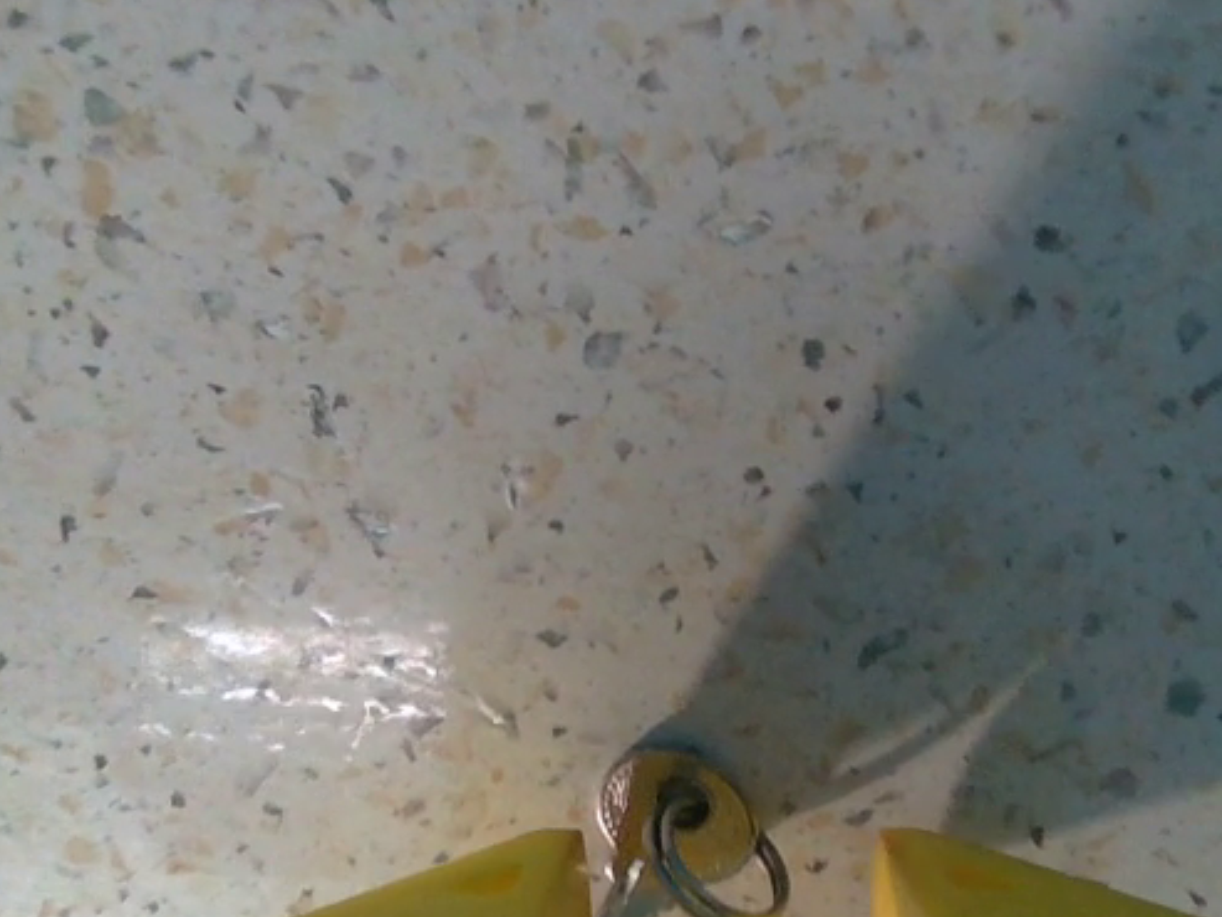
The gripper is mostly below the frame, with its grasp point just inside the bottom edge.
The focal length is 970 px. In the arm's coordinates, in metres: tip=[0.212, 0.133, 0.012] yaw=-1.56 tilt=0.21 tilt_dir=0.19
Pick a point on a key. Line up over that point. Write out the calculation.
Key: pixel (658, 836)
Spot straight below the gripper: (730, 860)
Error right in the image ≈ -0.007 m
Error up in the image ≈ 0.003 m
Image right, in the arm's axes = (cos(yaw), sin(yaw)) = (cos(-1.56), sin(-1.56)) = (0.011, -1.000)
Image up, in the arm's axes = (-sin(yaw), cos(yaw)) = (1.000, 0.011)
Move = error right × image right + error up × image up = -0.007 × (0.011, -1.000) + 0.003 × (1.000, 0.011) = (0.003, 0.007) m
Goal = tip + move = (0.212, 0.133) + (0.003, 0.007) = (0.215, 0.140) m
Length of the move = √(0.003² + 0.007²) = 0.008 m
Lined up already (within 0.02 m)? 0.008 < 0.02, so yes
